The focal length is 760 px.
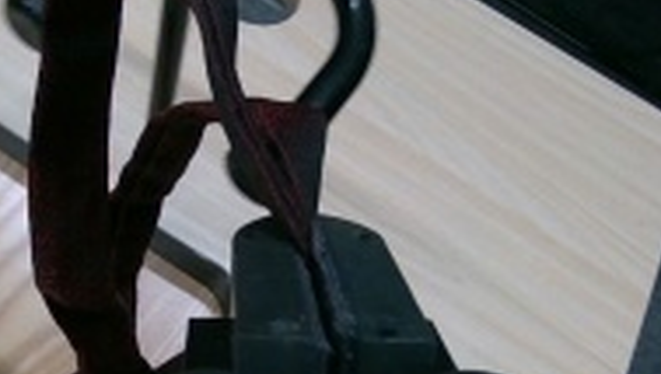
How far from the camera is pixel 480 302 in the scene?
360 mm

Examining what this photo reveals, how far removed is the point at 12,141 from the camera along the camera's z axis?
0.977ft

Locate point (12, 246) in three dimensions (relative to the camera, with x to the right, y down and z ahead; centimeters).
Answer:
(-12.8, 2.4, 29.1)

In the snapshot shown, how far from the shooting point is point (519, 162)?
16.18 inches

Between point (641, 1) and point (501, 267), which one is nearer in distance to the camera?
point (501, 267)

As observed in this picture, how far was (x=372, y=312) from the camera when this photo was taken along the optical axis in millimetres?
84

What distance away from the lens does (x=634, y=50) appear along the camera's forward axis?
149.4cm

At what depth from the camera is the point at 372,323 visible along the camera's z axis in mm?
81

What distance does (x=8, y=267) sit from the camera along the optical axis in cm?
28.6

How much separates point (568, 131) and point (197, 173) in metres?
0.210

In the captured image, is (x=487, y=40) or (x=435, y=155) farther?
(x=487, y=40)

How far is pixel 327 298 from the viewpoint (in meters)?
0.087

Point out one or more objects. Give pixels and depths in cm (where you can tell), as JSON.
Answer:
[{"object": "rack", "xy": [354, 1], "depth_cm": 14.8}, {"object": "strap", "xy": [89, 145]}]

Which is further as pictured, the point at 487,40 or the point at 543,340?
the point at 487,40

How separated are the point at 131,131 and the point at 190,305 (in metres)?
0.093

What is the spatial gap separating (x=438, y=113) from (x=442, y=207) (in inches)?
2.24

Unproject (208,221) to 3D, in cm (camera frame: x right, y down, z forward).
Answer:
(-5.5, 1.6, 33.4)

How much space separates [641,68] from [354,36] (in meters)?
1.457
